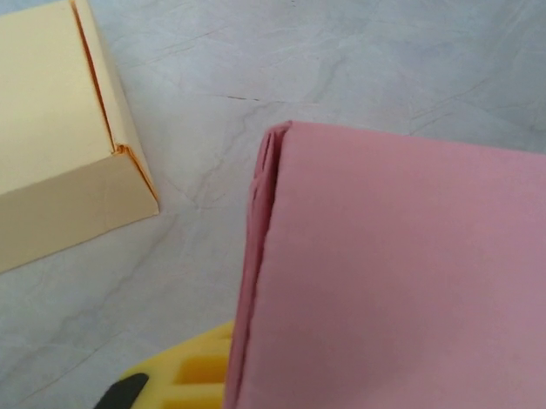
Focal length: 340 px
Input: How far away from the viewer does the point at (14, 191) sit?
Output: It's about 11.3 centimetres away.
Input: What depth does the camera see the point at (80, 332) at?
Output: About 13.1 centimetres.
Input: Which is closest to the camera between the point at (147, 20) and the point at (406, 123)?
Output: Going with the point at (406, 123).
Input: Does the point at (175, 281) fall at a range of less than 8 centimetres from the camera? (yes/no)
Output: No.
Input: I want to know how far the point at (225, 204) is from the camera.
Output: It's about 15.6 centimetres away.
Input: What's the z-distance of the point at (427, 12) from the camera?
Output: The depth is 21.9 centimetres.
